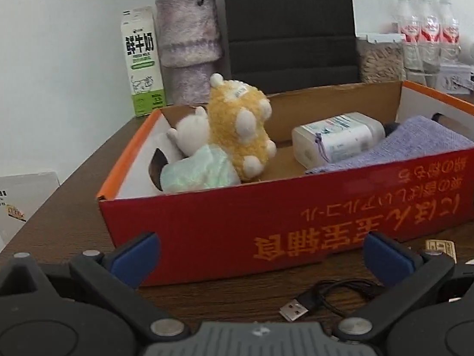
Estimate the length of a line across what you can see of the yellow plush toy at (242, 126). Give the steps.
Real size: about 5.0 cm
Edges: (209, 128), (263, 126)
Size in the image = sqrt((263 - 209)^2 + (128 - 126)^2) = 54 px
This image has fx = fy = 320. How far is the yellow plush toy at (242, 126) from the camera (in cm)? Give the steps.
Depth = focal length * real size / size in the image = 320 * 5.0 / 54 = 29.6 cm
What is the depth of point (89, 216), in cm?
29.4
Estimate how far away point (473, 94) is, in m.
0.602
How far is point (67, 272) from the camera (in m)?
0.083
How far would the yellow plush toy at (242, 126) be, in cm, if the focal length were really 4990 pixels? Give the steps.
Depth = focal length * real size / size in the image = 4990 * 5.0 / 54 = 462.0 cm
